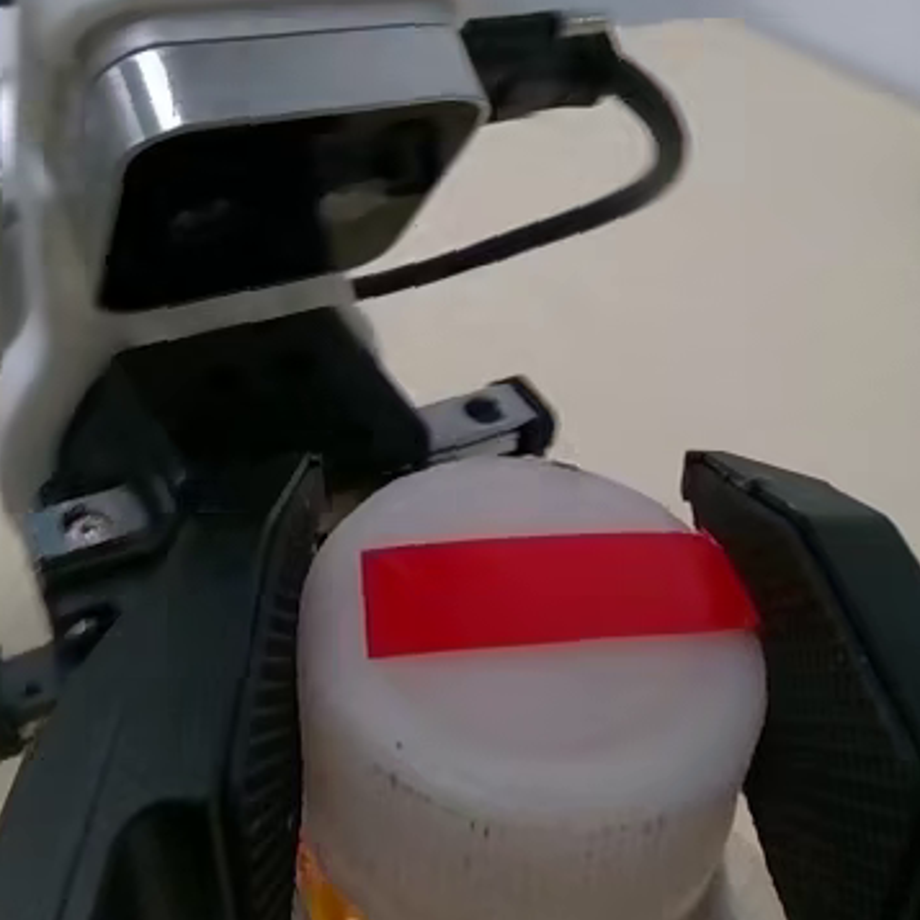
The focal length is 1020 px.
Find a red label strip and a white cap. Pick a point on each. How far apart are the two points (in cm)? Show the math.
Red label strip: pixel (640, 583), depth ~ 8.1 cm
White cap: pixel (521, 807), depth ~ 7.0 cm
Offset in the image plane ~ 1.7 cm
Depth offset = 8.1 - 7.0 = 1.1 cm
Distance = sqrt(offset in the image plane**2 + depth offset**2) = sqrt(1.7**2 + 1.1**2) = 2.0 cm
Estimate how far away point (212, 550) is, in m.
0.077
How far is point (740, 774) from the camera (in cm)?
7.5
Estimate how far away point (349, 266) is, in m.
0.154
